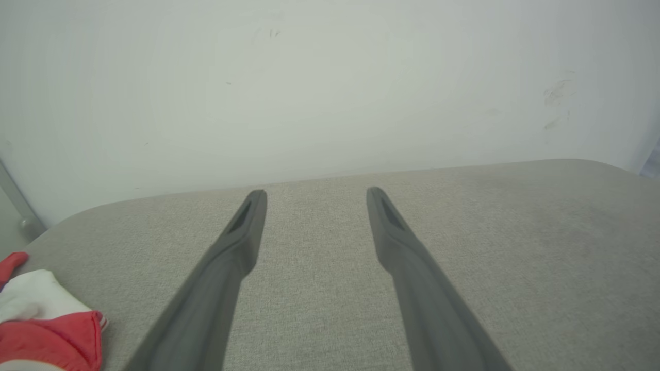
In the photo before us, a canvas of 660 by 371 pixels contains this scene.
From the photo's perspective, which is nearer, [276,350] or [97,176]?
[276,350]

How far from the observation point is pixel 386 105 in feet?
1.980

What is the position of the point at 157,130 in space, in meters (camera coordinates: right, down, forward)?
(-0.381, -0.104, 0.553)

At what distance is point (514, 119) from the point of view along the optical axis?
67.5cm

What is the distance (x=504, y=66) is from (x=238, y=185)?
2.370ft

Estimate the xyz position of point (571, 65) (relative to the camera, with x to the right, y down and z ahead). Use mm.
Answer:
(636, -295, 631)

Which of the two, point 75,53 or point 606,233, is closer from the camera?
point 606,233

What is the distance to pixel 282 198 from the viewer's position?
41.0 cm

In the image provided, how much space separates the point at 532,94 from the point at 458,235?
1.930ft

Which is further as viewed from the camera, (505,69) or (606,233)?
(505,69)

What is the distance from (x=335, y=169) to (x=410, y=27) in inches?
14.24

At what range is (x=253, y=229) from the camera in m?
0.086

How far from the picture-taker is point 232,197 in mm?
424

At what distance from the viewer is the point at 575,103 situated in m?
0.682

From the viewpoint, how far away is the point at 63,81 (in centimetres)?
48.3

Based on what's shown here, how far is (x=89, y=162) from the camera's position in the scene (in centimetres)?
56.1

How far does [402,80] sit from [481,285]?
476mm
